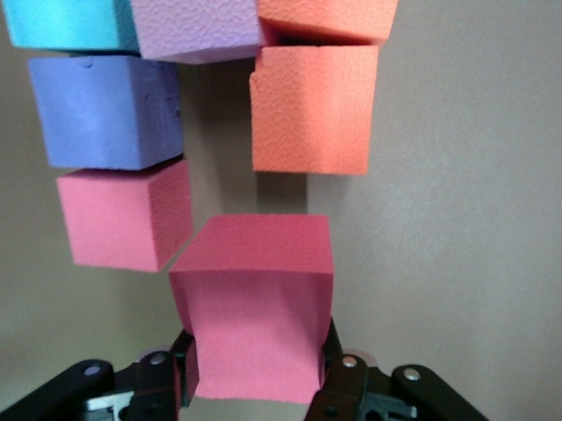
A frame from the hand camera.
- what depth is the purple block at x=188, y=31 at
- Roughly 15.7 centimeters from the viewpoint.
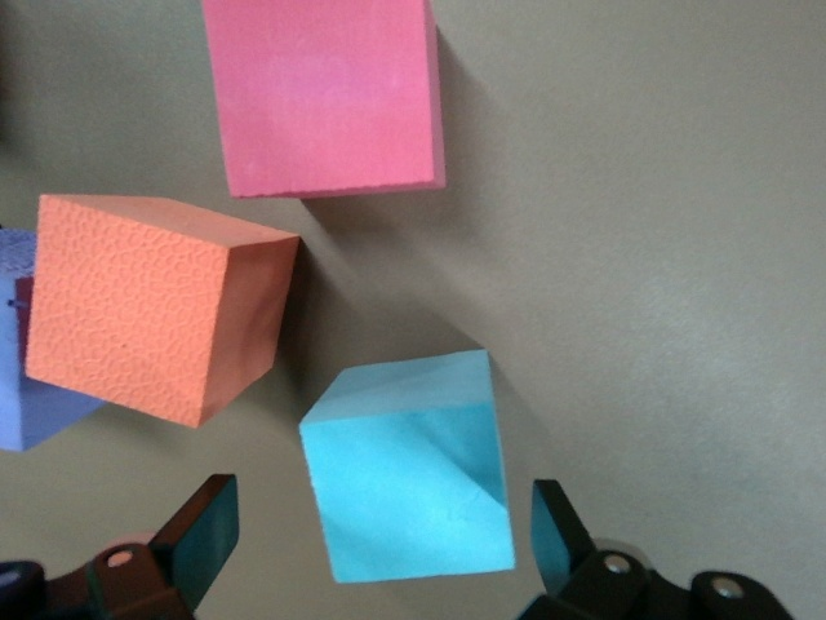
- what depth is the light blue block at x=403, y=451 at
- Roughly 15.4 centimeters from the viewpoint.
